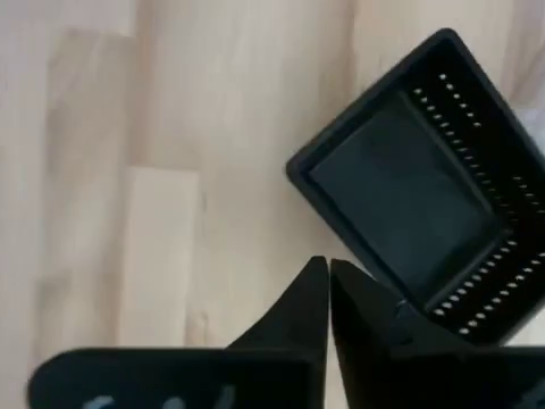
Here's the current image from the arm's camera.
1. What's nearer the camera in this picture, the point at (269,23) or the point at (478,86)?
point at (478,86)
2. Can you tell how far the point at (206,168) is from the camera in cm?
24.2
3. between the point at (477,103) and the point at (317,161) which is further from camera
point at (317,161)
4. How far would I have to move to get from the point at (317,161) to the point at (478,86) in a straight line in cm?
10.4
